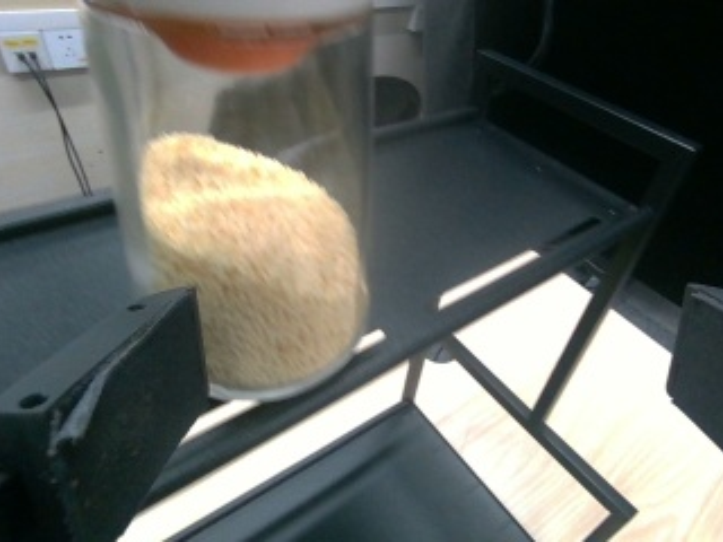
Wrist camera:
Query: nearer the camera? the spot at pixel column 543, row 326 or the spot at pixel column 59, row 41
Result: the spot at pixel column 543, row 326
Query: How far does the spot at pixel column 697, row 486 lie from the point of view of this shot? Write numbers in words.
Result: forty-four centimetres
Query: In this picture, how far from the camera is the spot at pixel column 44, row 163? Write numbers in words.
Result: one hundred twenty-eight centimetres
